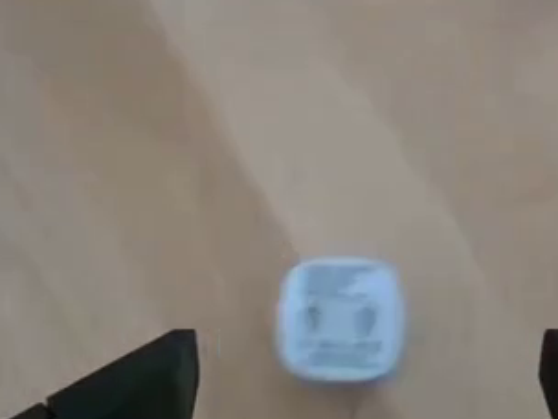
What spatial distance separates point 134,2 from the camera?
0.224m

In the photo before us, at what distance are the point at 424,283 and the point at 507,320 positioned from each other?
0.026 m

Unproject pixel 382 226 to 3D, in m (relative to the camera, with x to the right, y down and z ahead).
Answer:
(0.032, 0.006, 0.184)

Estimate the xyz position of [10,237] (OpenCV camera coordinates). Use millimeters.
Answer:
(-86, 10, 196)

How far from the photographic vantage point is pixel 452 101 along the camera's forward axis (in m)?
0.196

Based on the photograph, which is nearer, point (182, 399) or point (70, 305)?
point (182, 399)

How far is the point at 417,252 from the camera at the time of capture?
0.589 feet

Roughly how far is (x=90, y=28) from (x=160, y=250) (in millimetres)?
90

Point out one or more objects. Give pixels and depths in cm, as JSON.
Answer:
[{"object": "small pale cube", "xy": [344, 317], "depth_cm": 16.8}]

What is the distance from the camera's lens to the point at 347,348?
16.5 centimetres

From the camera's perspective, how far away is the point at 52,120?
0.210m

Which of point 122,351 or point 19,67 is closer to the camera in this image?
point 122,351

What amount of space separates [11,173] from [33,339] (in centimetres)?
5.7

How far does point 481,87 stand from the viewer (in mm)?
197

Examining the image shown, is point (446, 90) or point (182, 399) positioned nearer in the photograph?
point (182, 399)

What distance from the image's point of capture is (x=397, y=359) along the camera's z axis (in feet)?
0.547

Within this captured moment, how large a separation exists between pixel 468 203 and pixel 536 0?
80mm

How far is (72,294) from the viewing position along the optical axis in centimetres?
18.7
